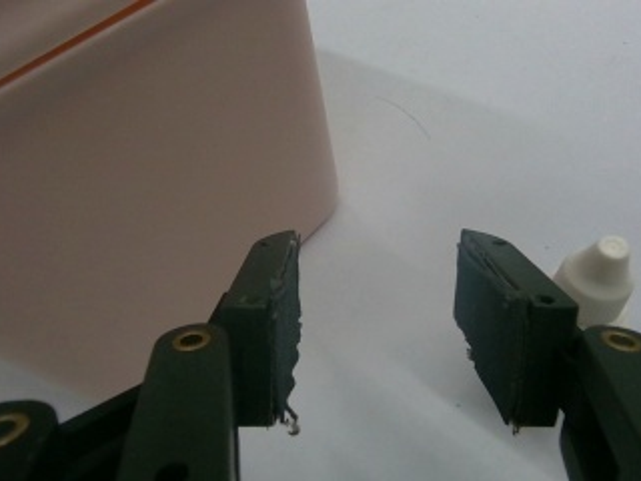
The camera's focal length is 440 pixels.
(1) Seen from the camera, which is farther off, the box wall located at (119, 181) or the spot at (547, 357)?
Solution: The box wall located at (119, 181)
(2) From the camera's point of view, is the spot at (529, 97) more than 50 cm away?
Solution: No
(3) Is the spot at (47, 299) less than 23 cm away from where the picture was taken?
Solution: Yes
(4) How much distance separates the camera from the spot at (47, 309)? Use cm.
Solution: About 13.3 cm
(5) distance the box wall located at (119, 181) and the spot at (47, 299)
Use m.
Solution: About 0.041 m
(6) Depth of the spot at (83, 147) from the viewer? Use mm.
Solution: About 113 mm
